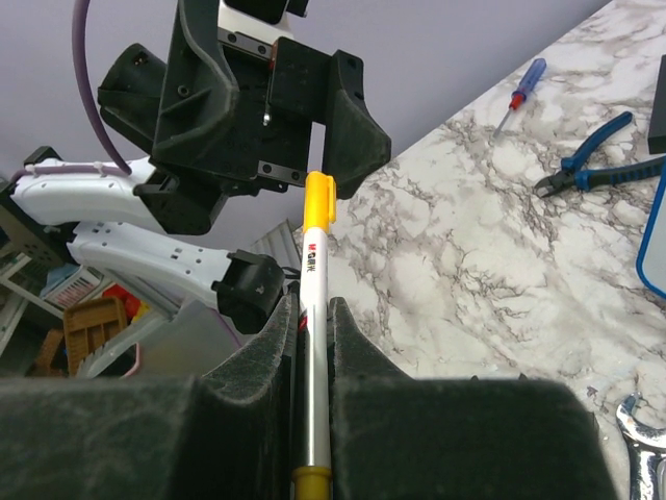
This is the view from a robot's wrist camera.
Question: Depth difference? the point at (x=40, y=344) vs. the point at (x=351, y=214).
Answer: about 65.1 inches

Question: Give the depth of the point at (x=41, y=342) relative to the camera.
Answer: about 93.4 inches

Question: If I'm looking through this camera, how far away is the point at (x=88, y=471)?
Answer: about 1.2 inches

